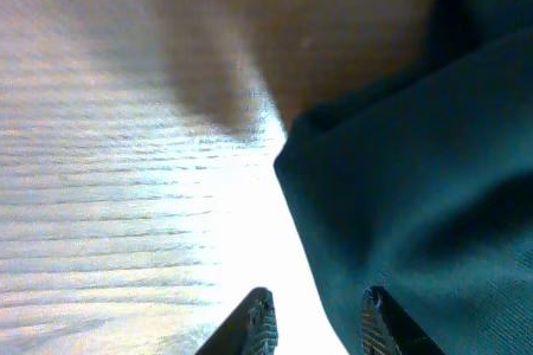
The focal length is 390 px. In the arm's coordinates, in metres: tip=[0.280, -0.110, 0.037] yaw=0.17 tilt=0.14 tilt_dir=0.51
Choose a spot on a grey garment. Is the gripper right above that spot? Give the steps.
Grey garment: pixel (488, 180)
Spot straight below the gripper: (299, 212)
Offset right in the image ≈ 0.045 m
Offset up in the image ≈ 0.029 m
Image right, in the arm's axes = (cos(yaw), sin(yaw)) = (cos(0.17), sin(0.17)) = (0.986, 0.169)
Image up, in the arm's axes = (-sin(yaw), cos(yaw)) = (-0.169, 0.986)
Move = offset right × image right + offset up × image up = 0.045 × (0.986, 0.169) + 0.029 × (-0.169, 0.986) = (0.039, 0.036) m
New position = tip + move = (0.280, -0.110) + (0.039, 0.036) = (0.319, -0.074) m
Length of the move = √(0.039² + 0.036²) = 0.053 m
Lined up (within 0.02 m)? 0.053 ≥ 0.02, so no
